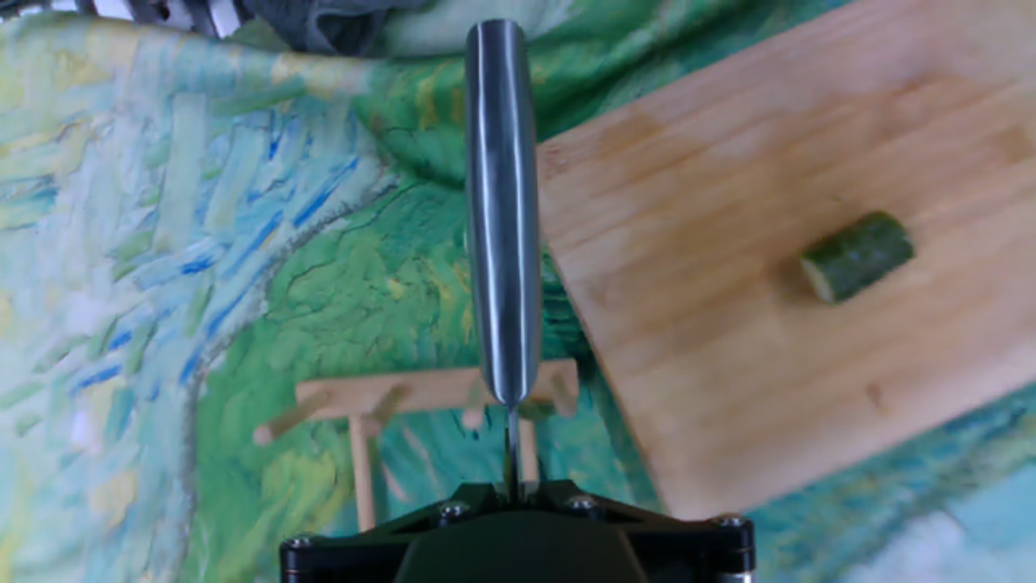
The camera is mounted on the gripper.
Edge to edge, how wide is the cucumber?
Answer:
3.2cm.
